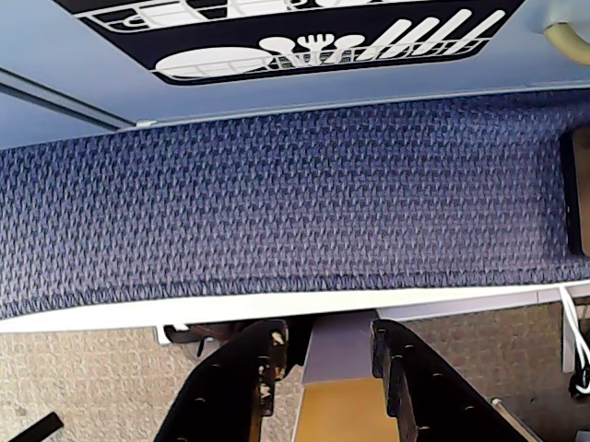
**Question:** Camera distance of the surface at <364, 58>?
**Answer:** Roughly 26.4 centimetres from the viewpoint.

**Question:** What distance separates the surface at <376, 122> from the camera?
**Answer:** 34.6 centimetres, roughly.

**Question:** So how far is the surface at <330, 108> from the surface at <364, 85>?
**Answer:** The distance is about 4.3 centimetres.

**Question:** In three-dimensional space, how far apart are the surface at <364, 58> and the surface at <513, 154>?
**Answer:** 13.0 centimetres or so.

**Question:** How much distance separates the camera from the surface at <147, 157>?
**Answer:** Around 34.9 centimetres.

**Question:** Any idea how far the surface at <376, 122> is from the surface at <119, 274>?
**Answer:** Just about 17.7 centimetres.

